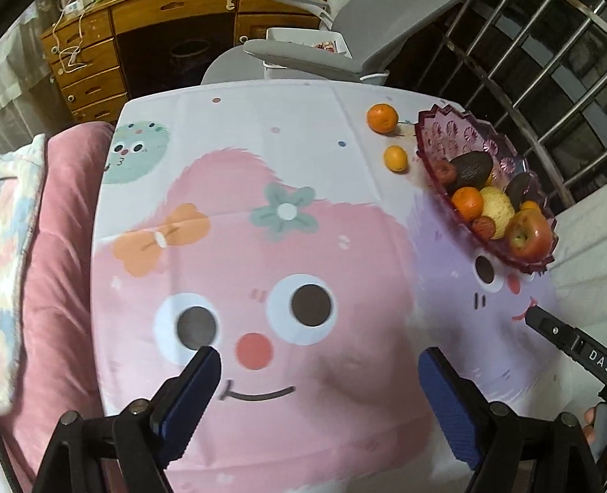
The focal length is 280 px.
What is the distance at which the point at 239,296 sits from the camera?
0.255 meters

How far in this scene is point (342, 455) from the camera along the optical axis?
0.206 meters

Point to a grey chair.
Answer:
(362, 30)

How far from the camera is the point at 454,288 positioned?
0.298m

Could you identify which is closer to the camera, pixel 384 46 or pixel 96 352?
pixel 96 352

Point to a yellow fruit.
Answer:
(497,206)

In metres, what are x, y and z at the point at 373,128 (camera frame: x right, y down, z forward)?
(0.101, -0.177, 0.376)

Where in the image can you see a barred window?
(564, 62)

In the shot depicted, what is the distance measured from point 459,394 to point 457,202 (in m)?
0.292

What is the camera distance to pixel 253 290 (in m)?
0.259

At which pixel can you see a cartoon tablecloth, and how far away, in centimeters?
(245, 250), 27.4 centimeters

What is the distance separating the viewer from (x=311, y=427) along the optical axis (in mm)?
214

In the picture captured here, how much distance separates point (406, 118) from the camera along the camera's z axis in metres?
0.418

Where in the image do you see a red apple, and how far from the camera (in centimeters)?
[530,235], 23.9 centimeters

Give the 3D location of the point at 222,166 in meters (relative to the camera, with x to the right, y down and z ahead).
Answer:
(-0.097, -0.097, 0.312)

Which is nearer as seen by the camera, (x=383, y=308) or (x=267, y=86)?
(x=383, y=308)

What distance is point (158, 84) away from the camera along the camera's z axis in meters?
1.192

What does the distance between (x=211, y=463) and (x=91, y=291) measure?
21.2cm

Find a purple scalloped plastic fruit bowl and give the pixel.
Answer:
(445, 126)

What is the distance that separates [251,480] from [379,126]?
45.6 cm

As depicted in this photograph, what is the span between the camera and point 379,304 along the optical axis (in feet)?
0.899

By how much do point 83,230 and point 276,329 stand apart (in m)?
0.463
